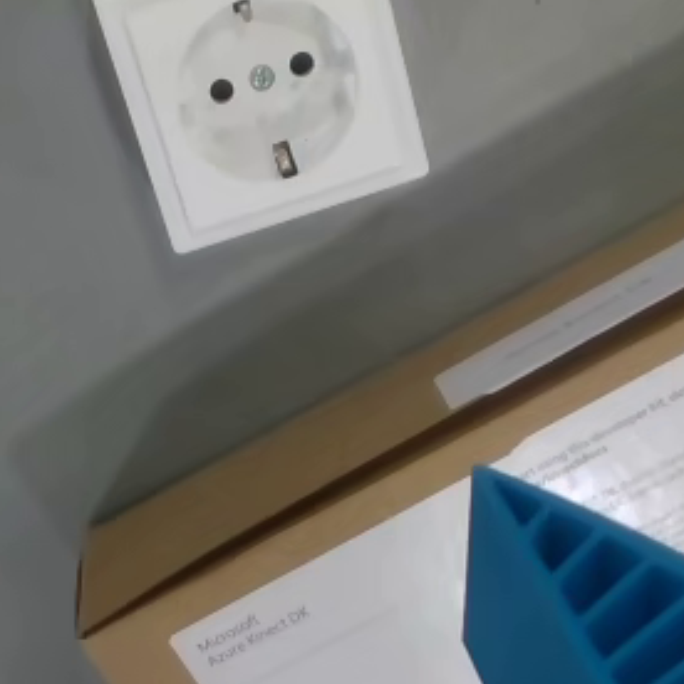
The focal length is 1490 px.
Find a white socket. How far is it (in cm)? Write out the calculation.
Position in the image: (251, 35)
Edges: (131, 110), (395, 26)
Span in the image = √((395 − 131)² + (110 − 26)²) = 277 px
Physical span ≈ 6.0 cm
Depth = focal length × physical span / span in the image = 1490 × 6.0 / 277 = 32.3 cm
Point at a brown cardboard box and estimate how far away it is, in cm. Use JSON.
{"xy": [380, 449], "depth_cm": 35.7}
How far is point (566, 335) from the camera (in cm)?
35.2
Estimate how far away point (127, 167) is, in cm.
38.6
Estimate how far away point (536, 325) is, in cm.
36.9
